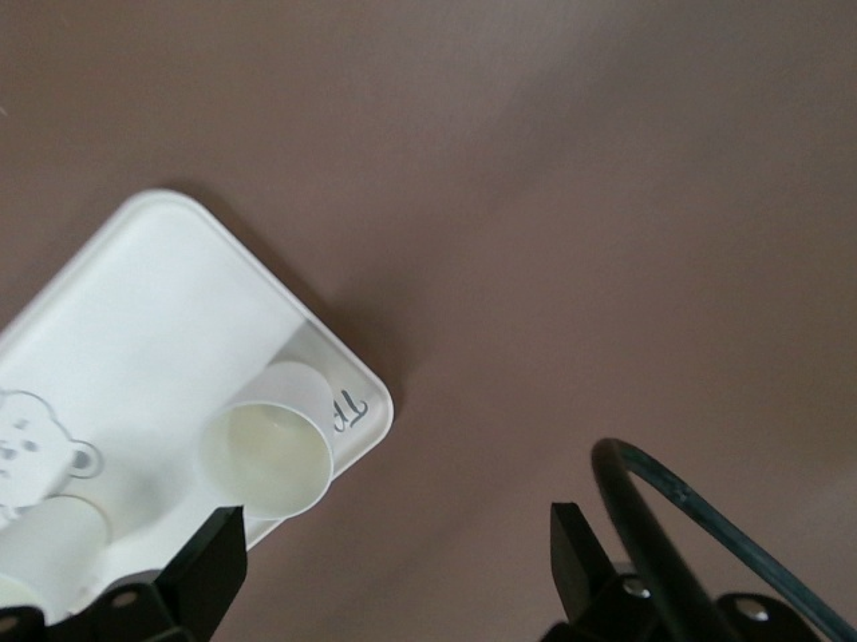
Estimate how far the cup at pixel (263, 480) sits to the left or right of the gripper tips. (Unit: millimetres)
91 millimetres to the left

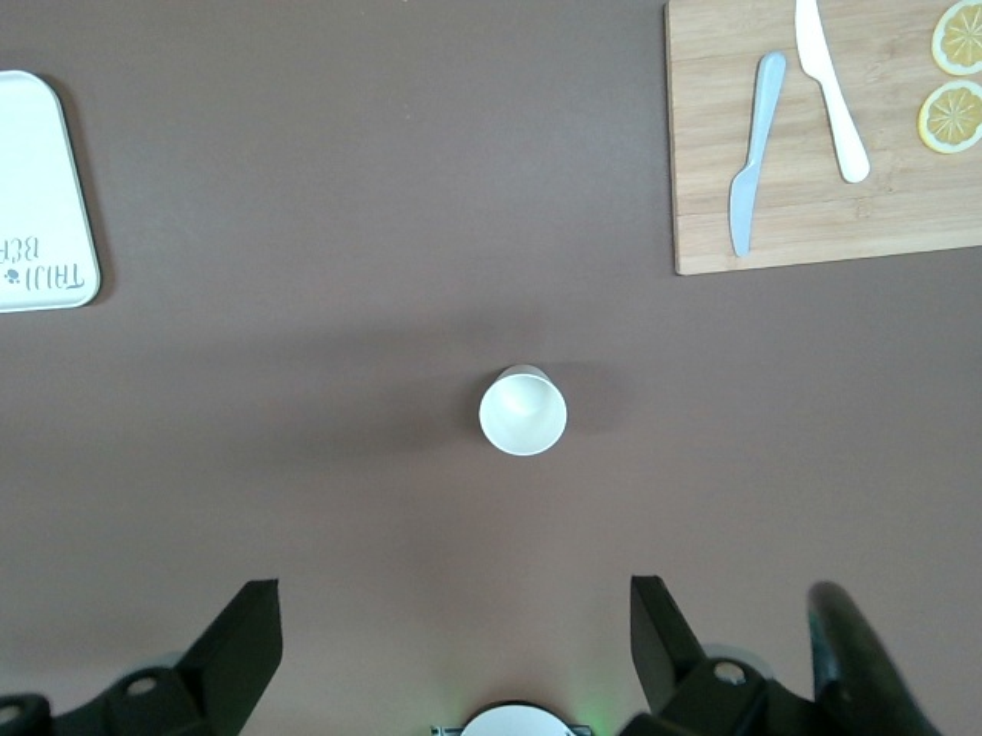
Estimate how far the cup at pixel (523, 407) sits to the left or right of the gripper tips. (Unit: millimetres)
44 millimetres to the right

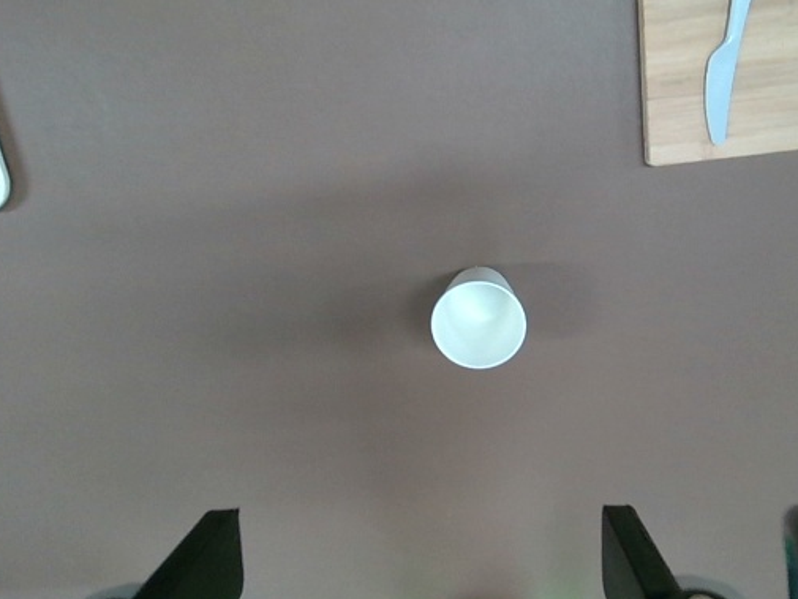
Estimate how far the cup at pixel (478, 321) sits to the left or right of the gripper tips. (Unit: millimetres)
29 millimetres to the right

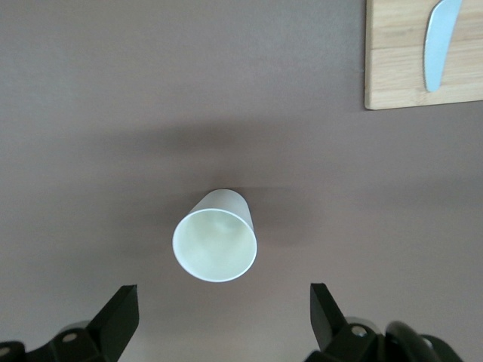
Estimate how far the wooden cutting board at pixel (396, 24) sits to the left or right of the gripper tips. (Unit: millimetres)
151 millimetres to the right

